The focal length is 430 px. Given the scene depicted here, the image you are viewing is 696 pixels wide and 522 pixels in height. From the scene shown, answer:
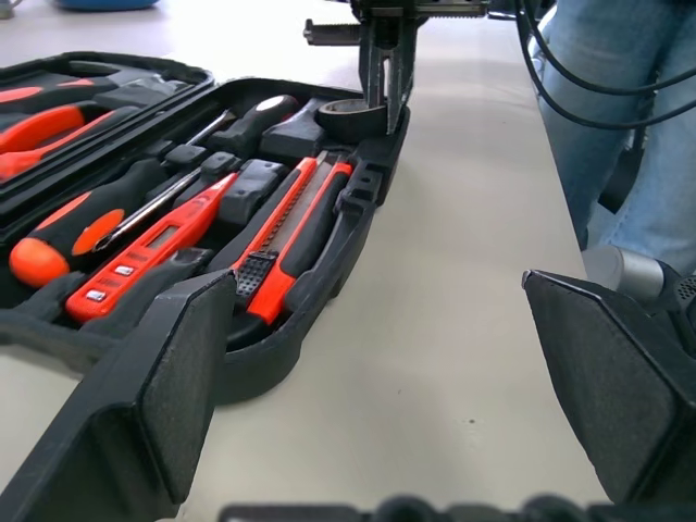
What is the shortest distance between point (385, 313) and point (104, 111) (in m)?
0.24

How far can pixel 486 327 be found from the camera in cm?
16.9

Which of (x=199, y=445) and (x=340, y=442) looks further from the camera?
(x=340, y=442)

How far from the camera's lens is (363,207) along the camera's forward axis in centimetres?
19.2

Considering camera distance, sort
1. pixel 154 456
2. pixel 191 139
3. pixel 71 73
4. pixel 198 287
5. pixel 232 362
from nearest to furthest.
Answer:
pixel 154 456 → pixel 198 287 → pixel 232 362 → pixel 191 139 → pixel 71 73

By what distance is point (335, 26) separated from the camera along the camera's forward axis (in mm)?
283

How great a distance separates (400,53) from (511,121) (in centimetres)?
13.8

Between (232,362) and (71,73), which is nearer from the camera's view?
(232,362)

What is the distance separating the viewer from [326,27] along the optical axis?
286mm

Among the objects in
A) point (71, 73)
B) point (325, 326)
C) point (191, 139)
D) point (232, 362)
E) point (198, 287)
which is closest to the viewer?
point (198, 287)

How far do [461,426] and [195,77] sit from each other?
32.4 cm

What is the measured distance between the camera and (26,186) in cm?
19.1

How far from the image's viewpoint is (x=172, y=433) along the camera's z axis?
0.07 meters

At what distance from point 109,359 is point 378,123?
0.23 meters

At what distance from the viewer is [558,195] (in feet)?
0.85

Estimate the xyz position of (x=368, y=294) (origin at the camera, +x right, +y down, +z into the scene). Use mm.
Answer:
(8, 13, 182)

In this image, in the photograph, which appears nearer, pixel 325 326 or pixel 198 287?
pixel 198 287

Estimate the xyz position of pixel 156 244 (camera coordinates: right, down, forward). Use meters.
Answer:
(-0.079, -0.008, 0.176)

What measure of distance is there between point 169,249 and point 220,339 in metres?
0.10

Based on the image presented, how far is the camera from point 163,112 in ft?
0.87

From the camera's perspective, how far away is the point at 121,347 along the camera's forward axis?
6.5 cm

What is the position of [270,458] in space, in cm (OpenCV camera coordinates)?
(-2.3, 5.7, 12.5)

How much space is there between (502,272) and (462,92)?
264 millimetres
